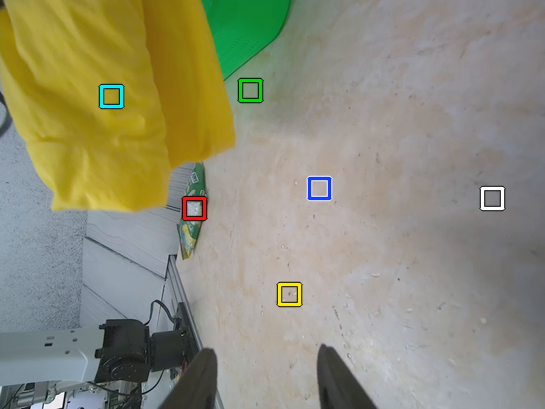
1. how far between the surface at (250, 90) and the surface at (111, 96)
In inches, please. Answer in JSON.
{"value_in": 10.9}
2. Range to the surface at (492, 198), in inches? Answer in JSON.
{"value_in": 4.6}
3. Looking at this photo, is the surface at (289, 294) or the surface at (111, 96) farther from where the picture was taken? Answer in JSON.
{"value": "surface at (289, 294)"}
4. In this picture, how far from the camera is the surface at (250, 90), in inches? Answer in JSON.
{"value_in": 14.5}
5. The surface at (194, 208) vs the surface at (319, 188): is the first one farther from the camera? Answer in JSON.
{"value": true}
